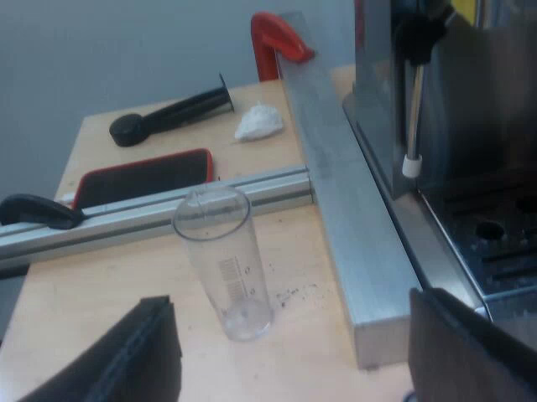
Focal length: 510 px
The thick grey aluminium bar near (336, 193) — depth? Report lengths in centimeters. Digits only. 42.4
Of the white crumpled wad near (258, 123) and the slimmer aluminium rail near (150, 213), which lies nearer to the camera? slimmer aluminium rail
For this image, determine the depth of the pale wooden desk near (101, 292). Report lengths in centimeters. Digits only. 45.7
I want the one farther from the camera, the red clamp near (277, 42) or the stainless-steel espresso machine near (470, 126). red clamp
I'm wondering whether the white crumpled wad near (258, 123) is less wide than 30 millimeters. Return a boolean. false
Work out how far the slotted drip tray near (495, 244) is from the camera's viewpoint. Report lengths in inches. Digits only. 13.6
